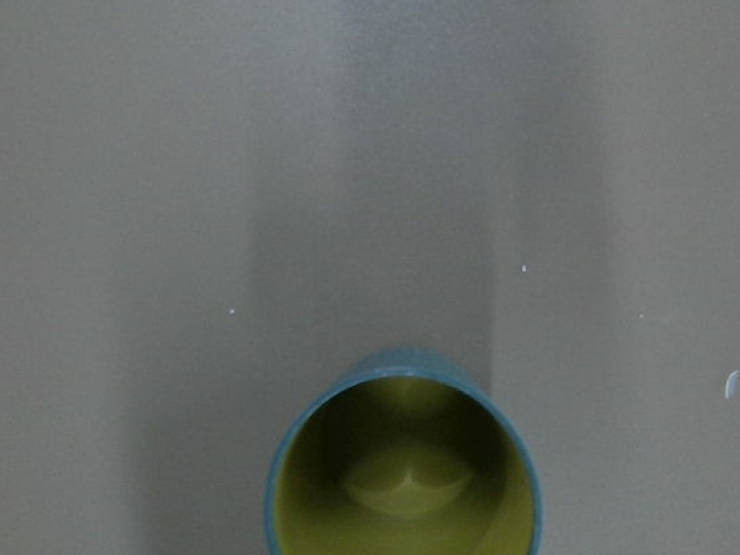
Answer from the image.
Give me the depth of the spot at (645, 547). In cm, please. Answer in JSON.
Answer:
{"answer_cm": 26.6}
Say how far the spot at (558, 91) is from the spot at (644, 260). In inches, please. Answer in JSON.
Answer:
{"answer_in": 3.3}
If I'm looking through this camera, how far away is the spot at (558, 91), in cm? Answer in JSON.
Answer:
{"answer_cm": 27.0}
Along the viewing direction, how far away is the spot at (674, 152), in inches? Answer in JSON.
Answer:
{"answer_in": 10.5}
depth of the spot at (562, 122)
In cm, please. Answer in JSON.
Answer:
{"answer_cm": 27.0}
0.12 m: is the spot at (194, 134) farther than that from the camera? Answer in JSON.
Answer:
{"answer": true}
